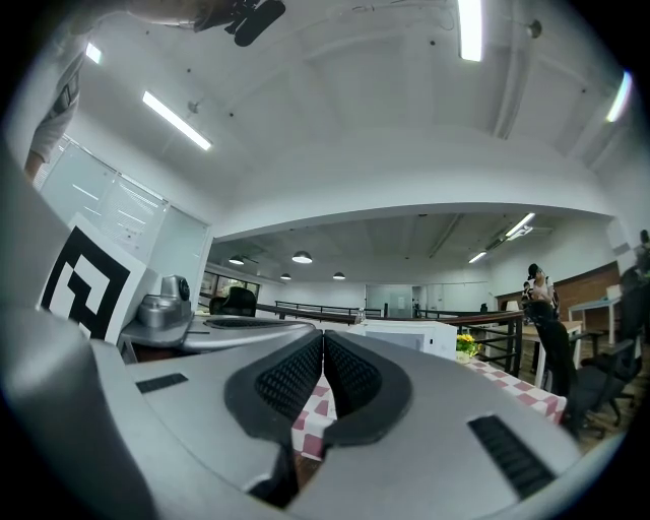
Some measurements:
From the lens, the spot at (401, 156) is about 1.70 m away.
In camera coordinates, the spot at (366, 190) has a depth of 1.75 m.
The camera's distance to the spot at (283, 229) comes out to 2.26 m.
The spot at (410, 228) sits 4.38 m from the camera.
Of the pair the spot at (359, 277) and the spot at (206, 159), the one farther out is the spot at (359, 277).
